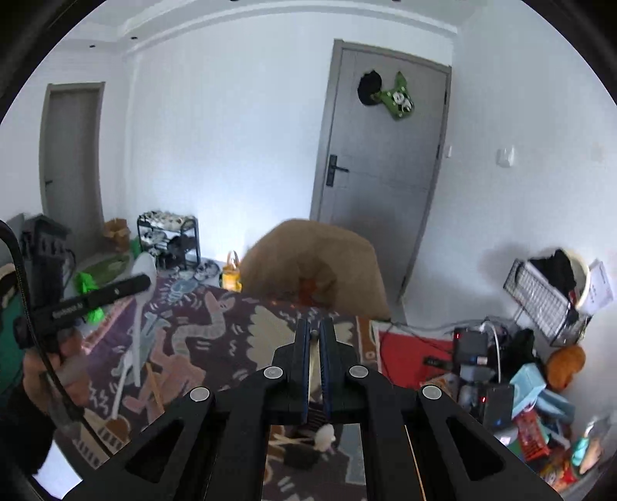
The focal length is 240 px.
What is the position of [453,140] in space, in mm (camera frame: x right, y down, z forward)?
(881, -781, 1145)

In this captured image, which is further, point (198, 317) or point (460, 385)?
point (198, 317)

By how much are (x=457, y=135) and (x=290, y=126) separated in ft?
3.590

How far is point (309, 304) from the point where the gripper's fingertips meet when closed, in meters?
0.673

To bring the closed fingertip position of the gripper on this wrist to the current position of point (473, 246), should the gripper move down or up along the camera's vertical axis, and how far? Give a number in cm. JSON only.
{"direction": "up", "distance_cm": 12.3}

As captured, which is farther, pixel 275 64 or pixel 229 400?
pixel 275 64

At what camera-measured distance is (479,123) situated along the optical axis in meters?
0.804

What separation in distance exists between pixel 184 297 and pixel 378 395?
25.36 inches

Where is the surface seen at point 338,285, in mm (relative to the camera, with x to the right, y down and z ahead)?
(82, 63, 731)

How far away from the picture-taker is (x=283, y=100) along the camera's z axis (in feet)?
4.413

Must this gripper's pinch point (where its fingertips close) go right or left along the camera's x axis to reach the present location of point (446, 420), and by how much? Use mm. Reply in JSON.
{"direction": "right", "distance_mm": 37}

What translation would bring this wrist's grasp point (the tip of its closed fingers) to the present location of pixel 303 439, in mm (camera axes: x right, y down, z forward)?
(-11, 161, 88)

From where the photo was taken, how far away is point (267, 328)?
0.541 metres

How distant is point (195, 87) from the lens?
1.337m

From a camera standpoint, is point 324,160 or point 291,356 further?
point 324,160

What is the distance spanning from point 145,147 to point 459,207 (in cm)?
251.2

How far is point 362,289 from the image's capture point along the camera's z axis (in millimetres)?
677

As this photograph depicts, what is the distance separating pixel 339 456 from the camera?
0.938ft

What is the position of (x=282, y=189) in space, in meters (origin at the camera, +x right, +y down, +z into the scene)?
(-0.213, -0.550, 1.647)

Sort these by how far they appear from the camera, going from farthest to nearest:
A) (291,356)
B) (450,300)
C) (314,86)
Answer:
(314,86) → (450,300) → (291,356)

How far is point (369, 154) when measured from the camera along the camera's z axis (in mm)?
1438

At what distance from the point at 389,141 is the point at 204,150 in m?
1.380

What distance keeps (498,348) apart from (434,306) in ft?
2.843

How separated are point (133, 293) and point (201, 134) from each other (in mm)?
1853

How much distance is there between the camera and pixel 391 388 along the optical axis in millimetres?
66

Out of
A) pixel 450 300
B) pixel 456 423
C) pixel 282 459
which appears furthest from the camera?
pixel 450 300

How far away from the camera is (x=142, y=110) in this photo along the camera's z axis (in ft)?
4.681
